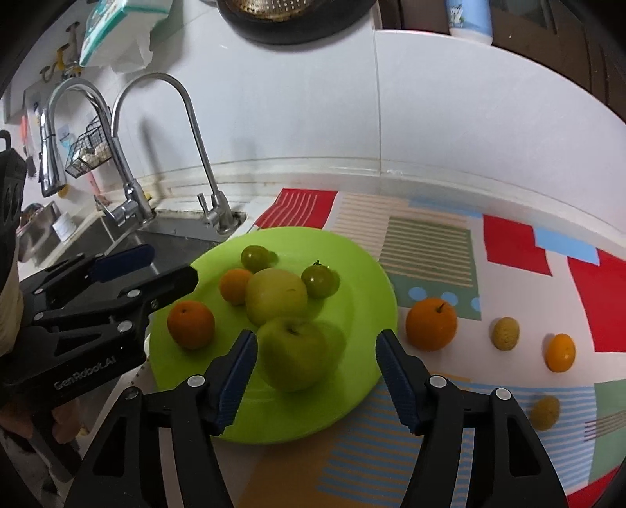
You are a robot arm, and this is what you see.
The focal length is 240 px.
The depth of the large orange at pixel (431, 323) is 15.1 centimetres.
From the lime green plate at pixel (364, 274) to the green apple at pixel (294, 358) it is 10.8 centimetres.
The pale yellow-green fruit at pixel (276, 297) has a depth from the camera of 16.6 centimetres.
The scene depth at the green apple at pixel (294, 358) is 12.9 centimetres.
